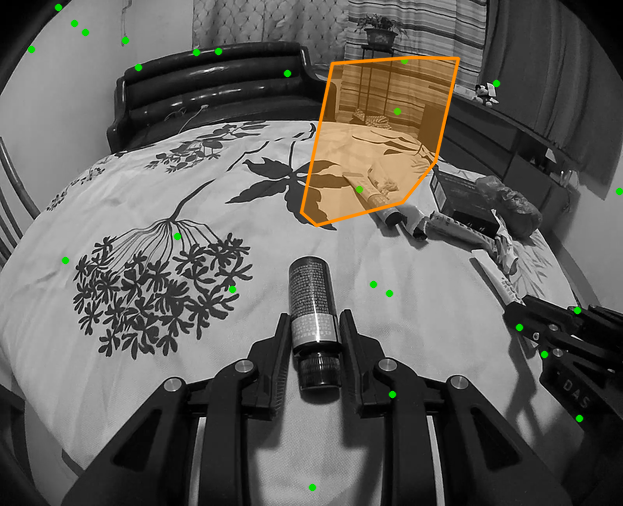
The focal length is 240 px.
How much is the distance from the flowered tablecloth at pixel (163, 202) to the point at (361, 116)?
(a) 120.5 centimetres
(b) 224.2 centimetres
b

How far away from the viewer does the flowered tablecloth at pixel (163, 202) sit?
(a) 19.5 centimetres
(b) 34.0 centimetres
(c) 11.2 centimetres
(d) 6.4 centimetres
a

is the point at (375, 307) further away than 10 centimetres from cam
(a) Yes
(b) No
a

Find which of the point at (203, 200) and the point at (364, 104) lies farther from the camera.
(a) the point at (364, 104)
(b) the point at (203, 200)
a

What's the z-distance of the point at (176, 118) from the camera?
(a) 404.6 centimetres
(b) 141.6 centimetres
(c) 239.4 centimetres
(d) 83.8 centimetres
b

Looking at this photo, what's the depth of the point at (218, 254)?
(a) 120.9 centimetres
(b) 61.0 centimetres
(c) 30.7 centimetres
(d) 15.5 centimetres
d

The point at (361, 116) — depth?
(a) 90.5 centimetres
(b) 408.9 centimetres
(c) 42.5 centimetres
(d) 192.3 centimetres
d

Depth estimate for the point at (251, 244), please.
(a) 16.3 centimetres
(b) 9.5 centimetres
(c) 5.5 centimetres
a

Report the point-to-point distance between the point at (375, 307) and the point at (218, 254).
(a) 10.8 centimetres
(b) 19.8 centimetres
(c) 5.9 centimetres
a

